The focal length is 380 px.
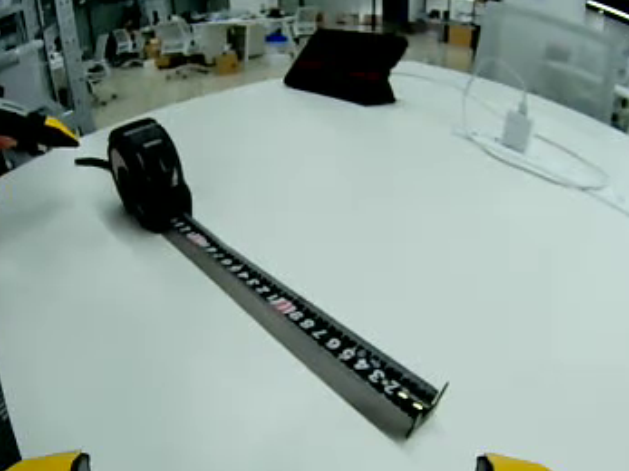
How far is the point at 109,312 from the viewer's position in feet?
0.697

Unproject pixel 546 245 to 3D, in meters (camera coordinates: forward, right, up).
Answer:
(0.278, 0.193, -0.004)

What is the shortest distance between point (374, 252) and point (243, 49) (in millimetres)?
4895

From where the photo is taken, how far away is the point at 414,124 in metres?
0.494

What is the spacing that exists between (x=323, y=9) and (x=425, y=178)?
19.674ft

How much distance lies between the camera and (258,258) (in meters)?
0.258

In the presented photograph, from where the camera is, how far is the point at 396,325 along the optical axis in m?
0.211

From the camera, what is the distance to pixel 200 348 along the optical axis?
193 mm

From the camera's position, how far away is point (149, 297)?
224 mm

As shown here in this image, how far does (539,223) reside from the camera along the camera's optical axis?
0.304m

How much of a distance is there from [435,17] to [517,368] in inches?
245.58

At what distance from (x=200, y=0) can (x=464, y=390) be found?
257.74 inches

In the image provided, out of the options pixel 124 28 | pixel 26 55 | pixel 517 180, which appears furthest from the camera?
pixel 124 28

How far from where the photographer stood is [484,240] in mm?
280

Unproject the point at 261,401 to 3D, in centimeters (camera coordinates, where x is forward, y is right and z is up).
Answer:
(16.9, -2.4, -7.8)

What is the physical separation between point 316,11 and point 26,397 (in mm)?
6117

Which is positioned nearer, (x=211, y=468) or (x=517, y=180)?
(x=211, y=468)

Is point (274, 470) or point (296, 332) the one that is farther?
point (296, 332)

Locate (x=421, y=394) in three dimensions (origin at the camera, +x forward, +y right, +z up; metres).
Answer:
(0.161, 0.050, -0.072)

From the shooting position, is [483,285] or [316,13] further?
[316,13]

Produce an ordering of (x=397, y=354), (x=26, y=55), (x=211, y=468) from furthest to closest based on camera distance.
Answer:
1. (x=26, y=55)
2. (x=397, y=354)
3. (x=211, y=468)

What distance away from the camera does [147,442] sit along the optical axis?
14.5 centimetres

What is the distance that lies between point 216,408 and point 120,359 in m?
0.065
